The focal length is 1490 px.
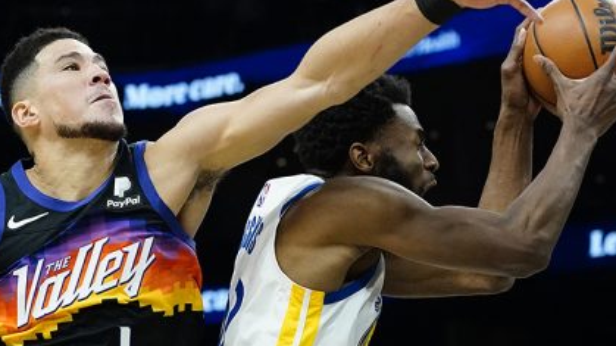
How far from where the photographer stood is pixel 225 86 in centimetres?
1735

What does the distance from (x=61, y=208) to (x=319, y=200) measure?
70cm

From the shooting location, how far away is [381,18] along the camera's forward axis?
3.79 metres

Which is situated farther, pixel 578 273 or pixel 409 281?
pixel 578 273

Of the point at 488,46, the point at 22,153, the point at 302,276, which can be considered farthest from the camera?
the point at 22,153

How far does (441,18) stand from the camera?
377 centimetres

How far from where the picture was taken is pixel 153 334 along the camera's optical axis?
3.80 meters

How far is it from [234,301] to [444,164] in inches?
610

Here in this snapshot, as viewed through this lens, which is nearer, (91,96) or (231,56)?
(91,96)

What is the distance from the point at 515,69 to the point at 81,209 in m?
1.27

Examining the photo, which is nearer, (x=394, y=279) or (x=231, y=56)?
(x=394, y=279)

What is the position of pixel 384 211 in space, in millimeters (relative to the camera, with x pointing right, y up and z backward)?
(189, -95, -3684)

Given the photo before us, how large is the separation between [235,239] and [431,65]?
5927 mm

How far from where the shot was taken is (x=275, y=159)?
18730 mm

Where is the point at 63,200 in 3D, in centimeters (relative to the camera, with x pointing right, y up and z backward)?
(-65, -7, -395)

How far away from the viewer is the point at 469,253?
3700 millimetres

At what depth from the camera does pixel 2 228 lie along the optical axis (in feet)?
12.8

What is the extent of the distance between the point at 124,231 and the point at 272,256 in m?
0.41

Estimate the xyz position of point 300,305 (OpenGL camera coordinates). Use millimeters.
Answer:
(-18, -326, -3658)

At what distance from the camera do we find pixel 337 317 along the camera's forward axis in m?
3.69

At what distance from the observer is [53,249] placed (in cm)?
385

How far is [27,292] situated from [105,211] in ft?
0.97

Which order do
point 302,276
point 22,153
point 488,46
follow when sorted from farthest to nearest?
point 22,153
point 488,46
point 302,276
